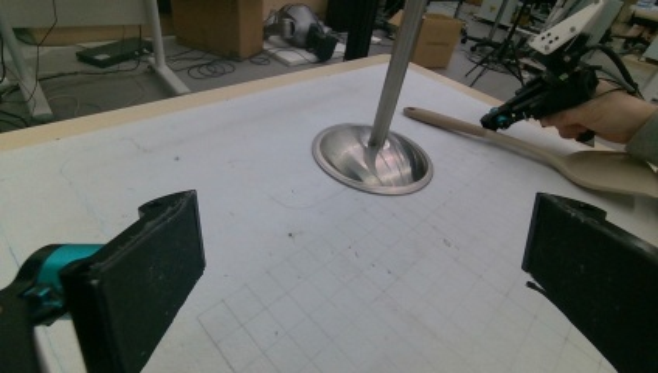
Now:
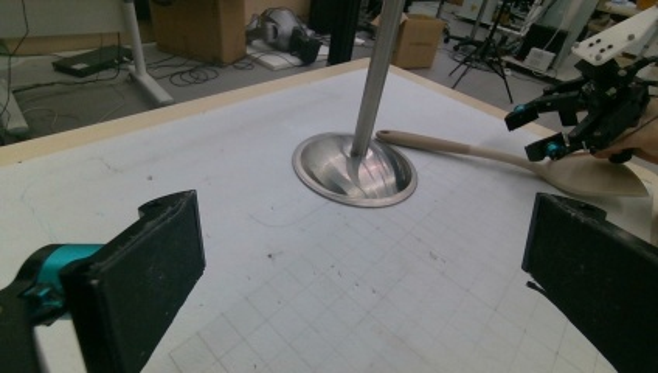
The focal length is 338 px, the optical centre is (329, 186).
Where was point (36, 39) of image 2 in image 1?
[61, 30]
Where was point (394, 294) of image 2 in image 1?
[409, 276]
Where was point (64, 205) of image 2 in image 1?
[98, 180]
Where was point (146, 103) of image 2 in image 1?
[165, 94]
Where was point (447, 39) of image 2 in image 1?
[465, 40]
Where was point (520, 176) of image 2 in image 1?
[536, 170]
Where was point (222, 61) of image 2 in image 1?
[239, 55]
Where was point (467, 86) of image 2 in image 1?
[484, 86]
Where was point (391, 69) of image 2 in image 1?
[409, 65]
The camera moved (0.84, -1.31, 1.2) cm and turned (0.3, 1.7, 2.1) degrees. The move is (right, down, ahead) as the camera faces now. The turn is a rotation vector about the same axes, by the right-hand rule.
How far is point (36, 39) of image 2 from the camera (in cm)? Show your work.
In image 1: (61, 30)
Lens distortion: small
Without the rotation = (61, 30) rotated by (-0.3, -1.7, -2.1) degrees = (39, 39)
Shift in x = 39 - 36 = 3 px, too small to triangulate
Depth ≈ 191.8 cm
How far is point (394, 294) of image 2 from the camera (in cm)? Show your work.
In image 1: (409, 276)
Lens distortion: small
Without the rotation = (409, 276) rotated by (-0.3, -1.7, -2.1) degrees = (402, 274)
Shift in y = 274 - 294 = -20 px
Pixels from centre = 274 - 186 = 88 px
Depth = (focal length · move down - pixels from centre · move ahead) / shift = (338 · (-1.31) - 88 · 1.2) / (-20) = (-442.78 - 105.6) / (-20) = -548.38 / (-20) = 27.4 cm
